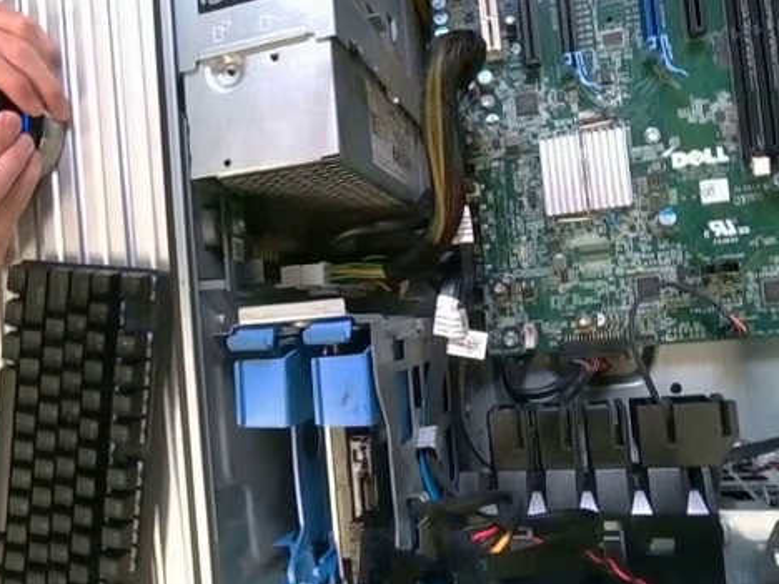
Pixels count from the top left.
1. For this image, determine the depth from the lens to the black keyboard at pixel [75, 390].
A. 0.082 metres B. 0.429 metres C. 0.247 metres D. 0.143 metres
B.
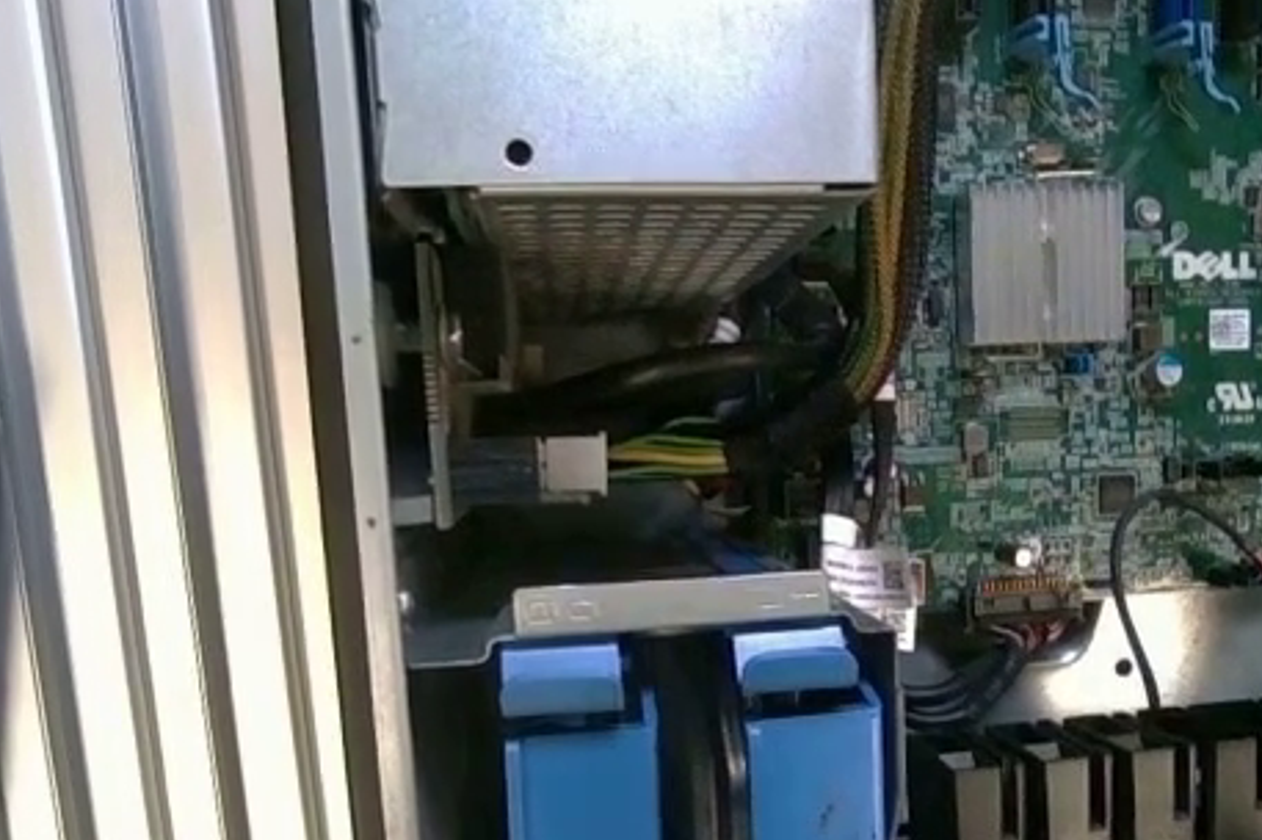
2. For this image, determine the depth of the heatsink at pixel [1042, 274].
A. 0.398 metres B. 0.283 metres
B.
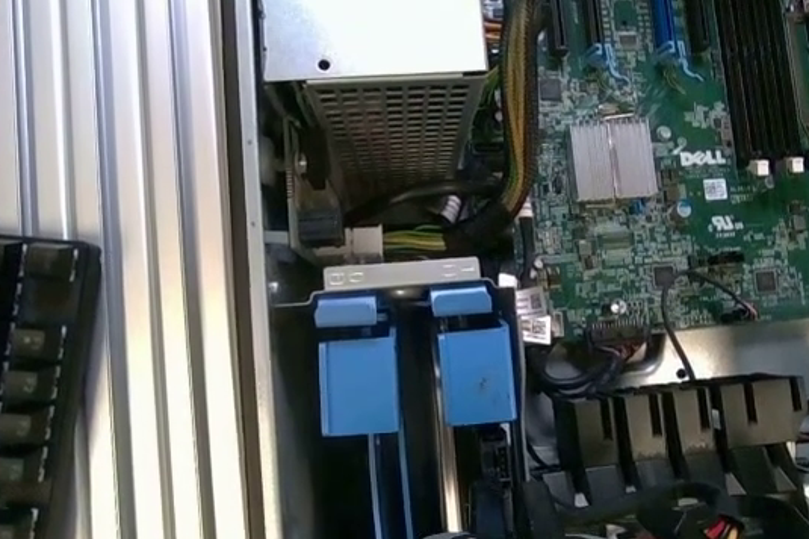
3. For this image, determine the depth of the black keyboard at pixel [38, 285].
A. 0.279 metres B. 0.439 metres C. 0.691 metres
A.
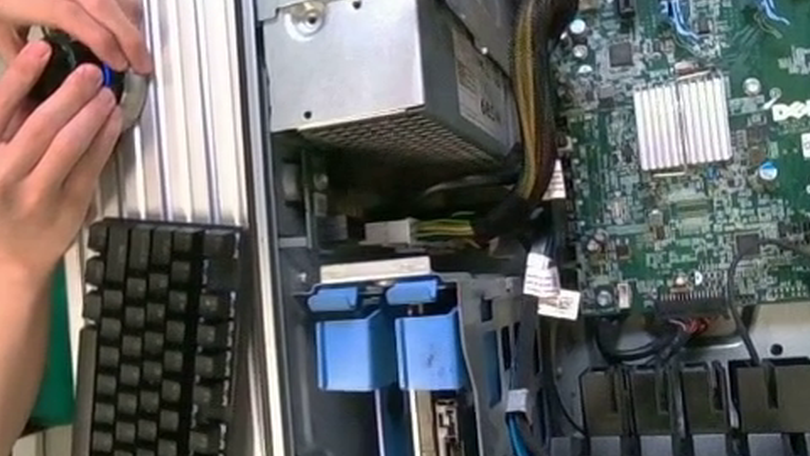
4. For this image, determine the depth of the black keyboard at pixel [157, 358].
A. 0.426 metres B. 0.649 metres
A.
